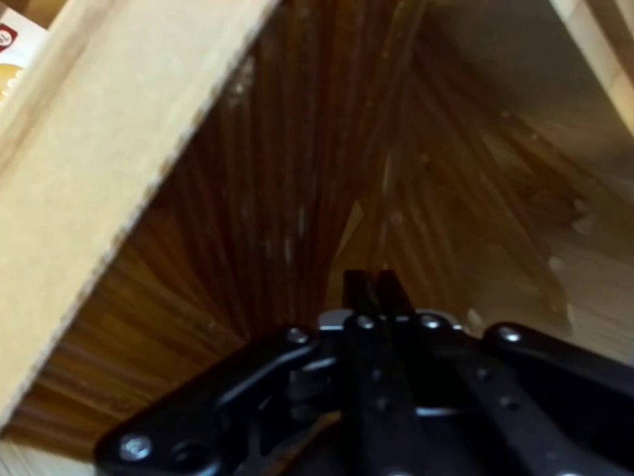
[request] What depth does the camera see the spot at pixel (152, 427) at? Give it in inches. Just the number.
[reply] 3
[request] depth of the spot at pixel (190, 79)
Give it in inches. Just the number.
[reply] 3
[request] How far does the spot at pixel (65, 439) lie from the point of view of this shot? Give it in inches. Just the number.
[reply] 4
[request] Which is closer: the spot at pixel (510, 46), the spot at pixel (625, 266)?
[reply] spot at pixel (510, 46)
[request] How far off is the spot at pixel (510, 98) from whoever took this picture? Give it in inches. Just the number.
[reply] 6
